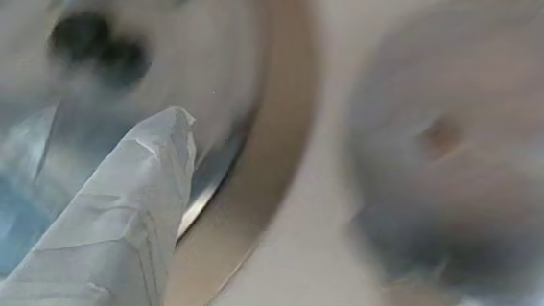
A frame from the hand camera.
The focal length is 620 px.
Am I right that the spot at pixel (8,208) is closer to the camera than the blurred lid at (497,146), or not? no
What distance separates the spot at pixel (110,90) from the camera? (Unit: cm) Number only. 37.9
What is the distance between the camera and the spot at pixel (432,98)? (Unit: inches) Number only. 11.0
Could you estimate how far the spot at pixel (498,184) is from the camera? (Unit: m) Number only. 0.251
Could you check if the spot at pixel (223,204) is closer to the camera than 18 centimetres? no
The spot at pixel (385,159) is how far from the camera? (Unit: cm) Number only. 28.5
